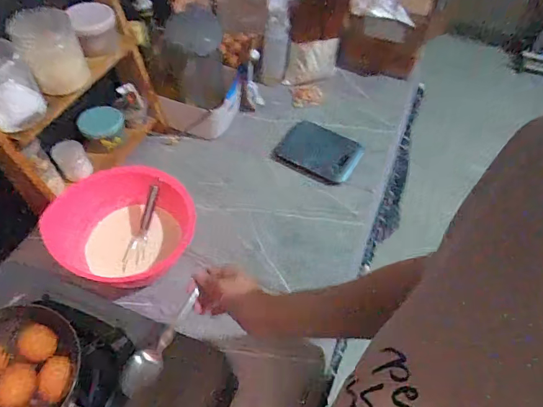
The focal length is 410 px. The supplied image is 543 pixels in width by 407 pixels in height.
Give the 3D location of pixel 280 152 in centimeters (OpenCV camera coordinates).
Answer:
(2.1, -11.6, 95.2)

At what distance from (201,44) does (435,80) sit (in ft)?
1.95

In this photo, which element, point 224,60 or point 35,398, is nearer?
point 35,398

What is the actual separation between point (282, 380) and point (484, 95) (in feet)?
2.82

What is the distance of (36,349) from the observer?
501mm

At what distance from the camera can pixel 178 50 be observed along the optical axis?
94.7cm

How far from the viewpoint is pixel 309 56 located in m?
1.02

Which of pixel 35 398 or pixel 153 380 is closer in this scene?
pixel 35 398

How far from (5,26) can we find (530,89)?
114.8cm

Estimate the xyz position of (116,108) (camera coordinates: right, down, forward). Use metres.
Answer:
(-0.317, -0.195, 0.848)

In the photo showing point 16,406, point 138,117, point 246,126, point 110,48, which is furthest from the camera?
point 246,126

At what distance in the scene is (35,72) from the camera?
64.6 centimetres

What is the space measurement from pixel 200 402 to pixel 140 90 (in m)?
0.61

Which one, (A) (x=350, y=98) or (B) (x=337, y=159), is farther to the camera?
(A) (x=350, y=98)

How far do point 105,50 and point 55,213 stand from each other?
0.30 meters

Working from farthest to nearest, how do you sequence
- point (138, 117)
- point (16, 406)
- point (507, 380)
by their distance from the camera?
point (138, 117) → point (16, 406) → point (507, 380)

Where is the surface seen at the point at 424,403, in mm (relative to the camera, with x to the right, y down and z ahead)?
(97, 127, 264)

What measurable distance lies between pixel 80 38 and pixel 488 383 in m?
0.74

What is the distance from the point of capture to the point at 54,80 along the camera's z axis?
672 millimetres

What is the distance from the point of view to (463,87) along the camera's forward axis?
1.06m

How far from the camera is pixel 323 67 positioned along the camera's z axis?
1.06 m

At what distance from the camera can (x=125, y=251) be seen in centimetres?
74.5

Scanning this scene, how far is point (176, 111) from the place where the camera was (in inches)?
35.93
